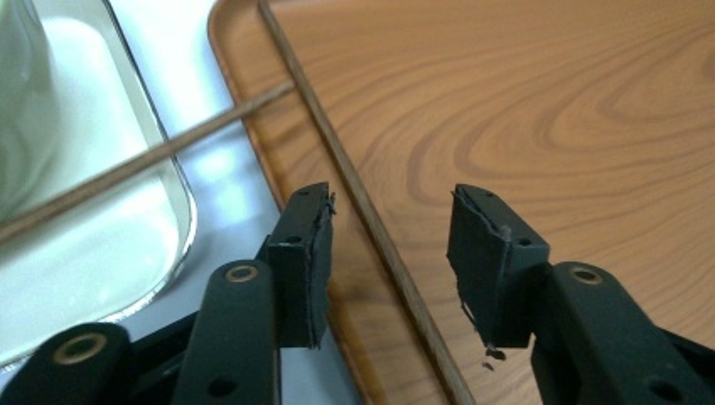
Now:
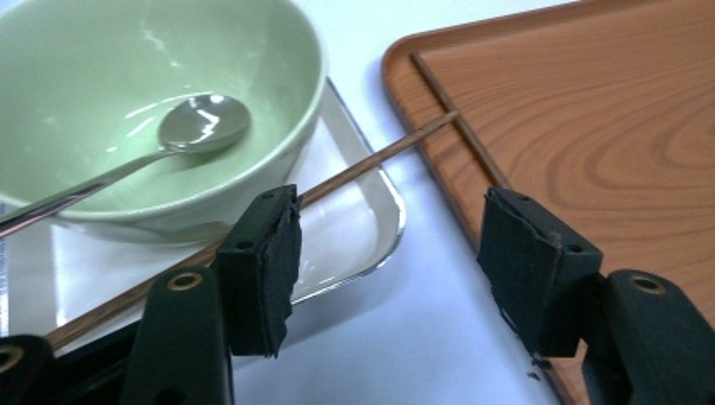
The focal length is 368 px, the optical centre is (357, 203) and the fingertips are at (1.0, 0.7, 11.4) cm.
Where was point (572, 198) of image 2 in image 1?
[436, 190]
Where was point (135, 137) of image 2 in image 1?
out of view
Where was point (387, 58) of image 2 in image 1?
[219, 8]
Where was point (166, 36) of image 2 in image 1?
out of view
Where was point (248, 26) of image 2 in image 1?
out of view
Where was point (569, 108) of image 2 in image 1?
[447, 79]
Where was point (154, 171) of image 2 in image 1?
out of view
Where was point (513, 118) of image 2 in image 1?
[377, 91]
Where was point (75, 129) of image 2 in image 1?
out of view
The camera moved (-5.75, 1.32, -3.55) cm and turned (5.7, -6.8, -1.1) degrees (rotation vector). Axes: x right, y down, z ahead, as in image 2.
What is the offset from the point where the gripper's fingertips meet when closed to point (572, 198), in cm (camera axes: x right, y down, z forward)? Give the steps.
Match in image 1: (436, 190)
Lens distortion: small
Corrected for the turn = (436, 190) rotated by (-5.7, 6.8, 1.1) degrees = (483, 229)
Shift in x = 483 − 572 = -89 px
Pixels from centre = 483 − 357 = 126 px
Depth = (focal length × move right − pixels from centre × move ahead) ÷ shift = (368 × (-5.75) − 126 × (-3.55)) ÷ (-89) = (-2116 − (-447.3)) ÷ (-89) = -1668.7 ÷ (-89) = 18.7 cm
Right of the camera = (x − centre x) × depth ÷ focal length = (572 − 357) × 18.7 ÷ 368 = 10.9 cm
Down from the camera = (y − centre y) × depth ÷ focal length = (198 − 203) × 18.7 ÷ 368 = -0.3 cm
From the fingertips = (right, down, depth) − fingertips = (10.9, -0.3, 18.7) − (1.0, 0.7, 11.4) = (9.9, -1.0, 7.3) cm
Between the fingers? no
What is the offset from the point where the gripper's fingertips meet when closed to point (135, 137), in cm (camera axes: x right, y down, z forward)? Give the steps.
Match in image 1: out of view, so can't triangulate
Depth by eye ≈ 17.1 cm
Right of the camera = (x − centre x) × depth ÷ focal length = (135 − 357) × 17.1 ÷ 368 = -10.3 cm
Down from the camera = (y − centre y) × depth ÷ focal length = (137 − 203) × 17.1 ÷ 368 = -3.1 cm
From the fingertips = (right, down, depth) − fingertips = (-10.3, -3.1, 17.1) − (1.0, 0.7, 11.4) = (-11.3, -3.8, 5.7) cm
Between the fingers? no
